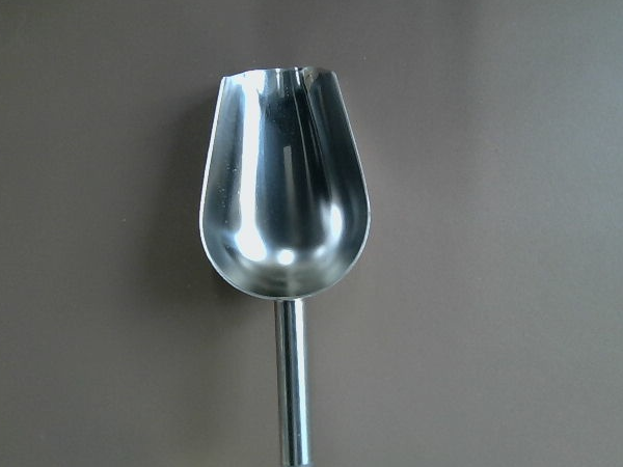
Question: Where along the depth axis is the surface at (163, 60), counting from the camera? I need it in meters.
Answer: 0.310

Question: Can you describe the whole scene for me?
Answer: A shiny metal scoop lies on a plain, dull grey-brown surface. Its open end points toward the top of the picture and its handle runs down past the bottom edge. Nothing else is on the surface in view.

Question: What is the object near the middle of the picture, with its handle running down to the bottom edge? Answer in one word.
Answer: Scoop

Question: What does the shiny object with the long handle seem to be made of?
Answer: It seems to be made of polished metal, probably stainless steel.

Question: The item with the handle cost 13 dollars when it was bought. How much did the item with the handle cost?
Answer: 13 dollars

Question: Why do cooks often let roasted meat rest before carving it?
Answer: Resting helps the meat hold on to more of its juices when it is cut.

